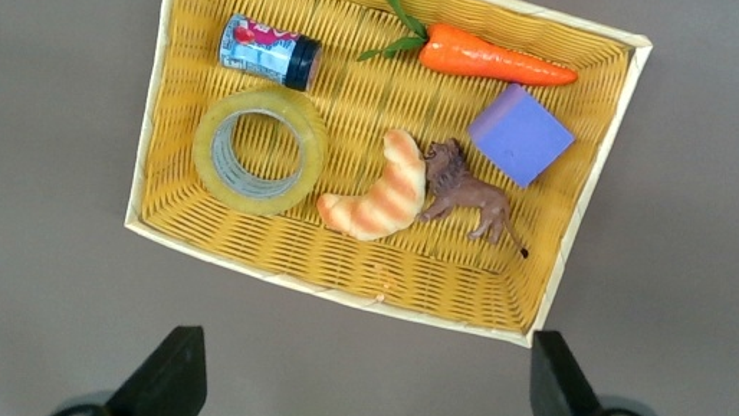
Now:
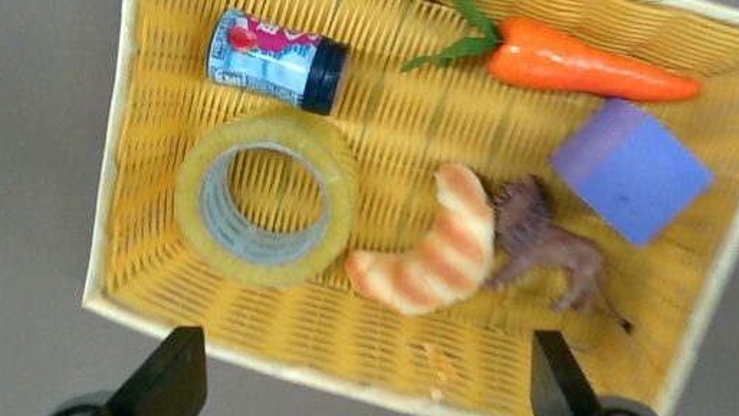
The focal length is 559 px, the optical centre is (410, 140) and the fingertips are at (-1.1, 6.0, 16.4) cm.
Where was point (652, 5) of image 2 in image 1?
[528, 16]
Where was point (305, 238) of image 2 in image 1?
[287, 181]
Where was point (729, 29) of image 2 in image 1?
[584, 34]
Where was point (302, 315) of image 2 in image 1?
[284, 241]
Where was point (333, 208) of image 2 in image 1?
[306, 158]
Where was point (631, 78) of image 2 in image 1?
[522, 68]
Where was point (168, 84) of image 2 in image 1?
[190, 67]
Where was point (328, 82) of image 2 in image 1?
[303, 67]
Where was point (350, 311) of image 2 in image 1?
[320, 239]
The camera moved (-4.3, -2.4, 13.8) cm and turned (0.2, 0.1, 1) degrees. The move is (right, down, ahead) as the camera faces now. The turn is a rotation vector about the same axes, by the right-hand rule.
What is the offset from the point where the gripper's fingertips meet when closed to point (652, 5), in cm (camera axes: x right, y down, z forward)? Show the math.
In image 1: (528, 16)
Lens distortion: small
Corrected for the turn = (528, 16) rotated by (-0.2, -0.1, -1) degrees = (525, 16)
Shift in x = 525 - 652 = -127 px
Pixels from centre = 525 - 410 = 115 px
Depth = (focal length * move right - pixels from centre * move ahead) / shift = (559 * (-4.3) - 115 * 13.8) / (-127) = (-2403.7 - 1587) / (-127) = -3990.7 / (-127) = 31.4 cm
Right of the camera: about 13.7 cm
Down from the camera: about -7.7 cm
Offset = (right, down, depth) - fingertips = (13.7, -7.7, 31.4) - (-1.1, 6.0, 16.4) = (14.8, -13.7, 15.0) cm
If I closed now, would that point be between the fingertips? no
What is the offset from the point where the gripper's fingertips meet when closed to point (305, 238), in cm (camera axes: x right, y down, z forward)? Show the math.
In image 1: (287, 181)
Lens distortion: small
Corrected for the turn = (287, 181) rotated by (-0.2, -0.1, -1) degrees = (287, 185)
Shift in y = 185 - 238 = -53 px
Pixels from centre = 185 - 140 = 45 px
Depth = (focal length * move down - pixels from centre * move ahead) / shift = (559 * (-2.4) - 45 * 13.8) / (-53) = (-1341.6 - 621) / (-53) = -1962.6 / (-53) = 37.0 cm
Right of the camera = (x - centre x) * depth / focal length = (305 - 410) * 37.0 / 559 = -6.9 cm
Down from the camera = (y - centre y) * depth / focal length = (238 - 140) * 37.0 / 559 = 6.5 cm
Offset = (right, down, depth) - fingertips = (-6.9, 6.5, 37.0) - (-1.1, 6.0, 16.4) = (-5.8, 0.5, 20.6) cm
If I closed now, would that point be between the fingertips? no
